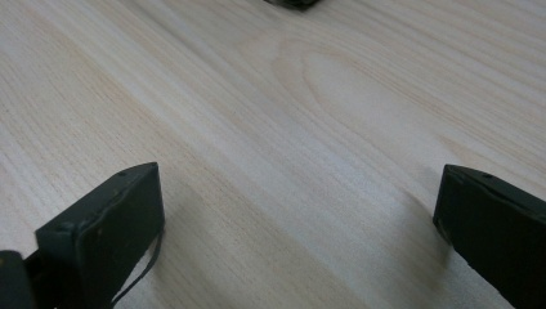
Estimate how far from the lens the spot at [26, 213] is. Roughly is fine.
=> 10 centimeters
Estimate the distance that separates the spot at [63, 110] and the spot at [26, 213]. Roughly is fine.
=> 4 centimeters
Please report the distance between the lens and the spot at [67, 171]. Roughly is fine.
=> 11 centimeters
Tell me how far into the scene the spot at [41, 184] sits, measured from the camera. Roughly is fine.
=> 10 centimeters
